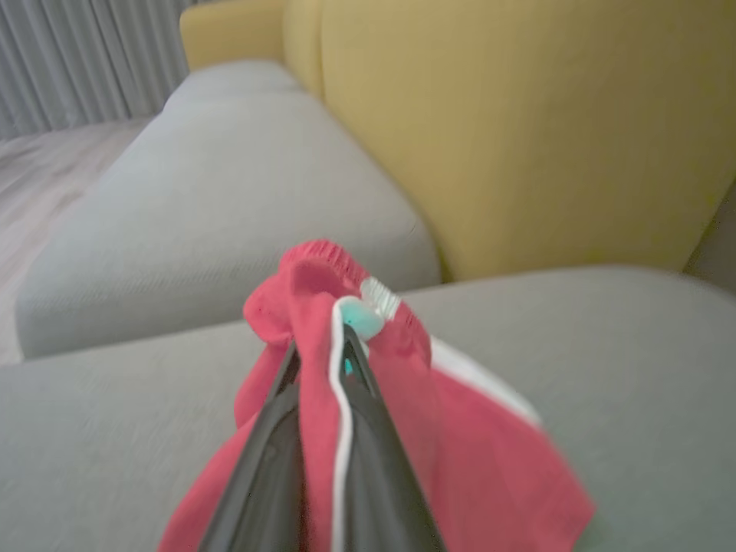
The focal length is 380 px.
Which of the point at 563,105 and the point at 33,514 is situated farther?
the point at 563,105

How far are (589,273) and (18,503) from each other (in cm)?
45.7

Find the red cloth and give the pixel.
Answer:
(481, 460)

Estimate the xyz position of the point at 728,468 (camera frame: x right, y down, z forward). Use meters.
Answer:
(0.179, 0.095, 0.194)

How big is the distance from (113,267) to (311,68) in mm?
1207

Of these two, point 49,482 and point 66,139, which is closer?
point 49,482

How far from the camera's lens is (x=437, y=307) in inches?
12.57

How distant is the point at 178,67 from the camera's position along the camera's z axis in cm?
287.2

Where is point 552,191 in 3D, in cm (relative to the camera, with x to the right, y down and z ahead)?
(18.9, -8.7, 42.4)

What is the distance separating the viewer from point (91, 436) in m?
0.196

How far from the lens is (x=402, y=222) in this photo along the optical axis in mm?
519

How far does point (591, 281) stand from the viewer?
35.6 cm

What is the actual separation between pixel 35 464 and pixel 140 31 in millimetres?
3488

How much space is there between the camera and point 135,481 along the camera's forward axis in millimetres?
173

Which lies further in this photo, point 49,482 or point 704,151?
point 704,151

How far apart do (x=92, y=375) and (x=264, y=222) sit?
0.926 feet

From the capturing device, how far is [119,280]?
414mm

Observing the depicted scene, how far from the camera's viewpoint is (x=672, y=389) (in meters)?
0.237
